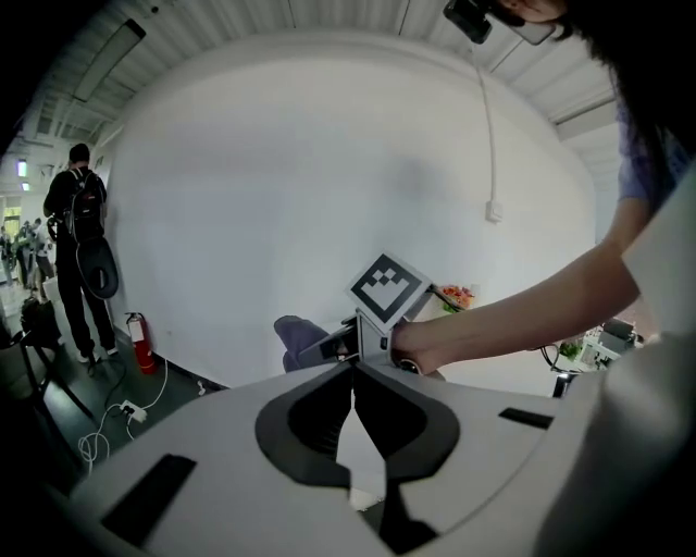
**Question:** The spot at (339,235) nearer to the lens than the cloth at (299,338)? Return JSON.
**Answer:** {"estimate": false}

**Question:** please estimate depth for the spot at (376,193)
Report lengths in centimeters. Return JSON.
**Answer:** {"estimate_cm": 61.7}

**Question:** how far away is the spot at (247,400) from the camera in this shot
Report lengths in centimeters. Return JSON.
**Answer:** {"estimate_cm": 5.7}

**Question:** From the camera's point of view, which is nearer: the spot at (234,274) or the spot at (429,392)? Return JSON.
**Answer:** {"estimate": "spot at (429,392)"}

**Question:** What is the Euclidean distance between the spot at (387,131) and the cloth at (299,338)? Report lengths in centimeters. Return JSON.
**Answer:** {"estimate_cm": 84.9}

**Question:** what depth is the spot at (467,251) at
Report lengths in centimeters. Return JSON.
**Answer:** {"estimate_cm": 66.8}

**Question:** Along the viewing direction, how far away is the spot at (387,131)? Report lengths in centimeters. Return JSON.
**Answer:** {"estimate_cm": 56.1}

